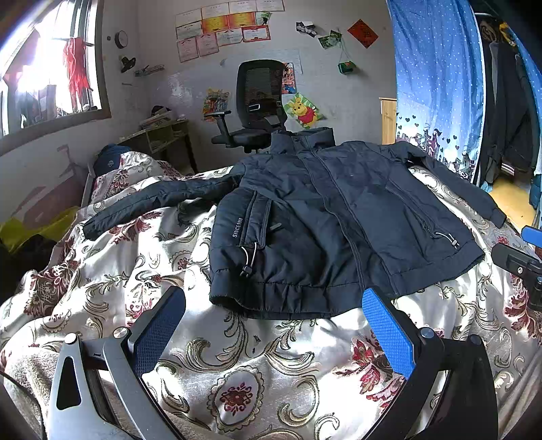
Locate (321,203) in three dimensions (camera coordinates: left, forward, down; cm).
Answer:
(-8.7, 35.9, -4.2)

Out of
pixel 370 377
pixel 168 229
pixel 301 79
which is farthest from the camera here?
pixel 301 79

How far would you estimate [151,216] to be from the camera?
1.056ft

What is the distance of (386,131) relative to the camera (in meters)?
1.412

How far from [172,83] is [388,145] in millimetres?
2127

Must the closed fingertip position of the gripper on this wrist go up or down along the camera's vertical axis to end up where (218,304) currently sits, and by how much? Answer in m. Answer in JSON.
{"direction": "down", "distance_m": 0.038}

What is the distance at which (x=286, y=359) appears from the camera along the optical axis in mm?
159

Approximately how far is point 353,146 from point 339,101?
6.082 feet

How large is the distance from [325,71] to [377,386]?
8.077ft

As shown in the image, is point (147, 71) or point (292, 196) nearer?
point (292, 196)

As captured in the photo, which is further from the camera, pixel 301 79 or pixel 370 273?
pixel 301 79

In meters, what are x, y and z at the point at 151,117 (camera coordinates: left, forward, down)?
(1.099, 1.452, -0.997)

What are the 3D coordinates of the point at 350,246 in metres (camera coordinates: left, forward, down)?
(-0.100, 0.256, 0.025)

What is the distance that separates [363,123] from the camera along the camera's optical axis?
2065mm

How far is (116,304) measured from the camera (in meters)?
0.194

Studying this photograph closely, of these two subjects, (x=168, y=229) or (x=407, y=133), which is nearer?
(x=168, y=229)

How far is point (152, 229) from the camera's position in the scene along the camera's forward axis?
298 millimetres

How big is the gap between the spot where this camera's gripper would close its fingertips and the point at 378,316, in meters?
0.070

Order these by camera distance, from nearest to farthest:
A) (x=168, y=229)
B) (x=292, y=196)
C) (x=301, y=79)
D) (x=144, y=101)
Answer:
(x=168, y=229) < (x=292, y=196) < (x=144, y=101) < (x=301, y=79)

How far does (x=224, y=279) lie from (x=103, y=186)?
786mm

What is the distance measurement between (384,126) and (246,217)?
171.3 cm

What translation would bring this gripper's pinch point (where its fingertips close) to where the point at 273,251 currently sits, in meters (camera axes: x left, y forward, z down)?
(-0.001, 0.098, -0.008)

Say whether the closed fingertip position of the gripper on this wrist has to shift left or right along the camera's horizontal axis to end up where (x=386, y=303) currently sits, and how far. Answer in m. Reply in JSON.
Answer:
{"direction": "right", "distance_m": 0.055}

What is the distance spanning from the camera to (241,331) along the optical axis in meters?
0.175

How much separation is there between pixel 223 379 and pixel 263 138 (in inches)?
53.91

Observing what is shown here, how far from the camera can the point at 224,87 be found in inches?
67.10

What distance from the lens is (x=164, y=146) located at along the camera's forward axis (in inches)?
47.26
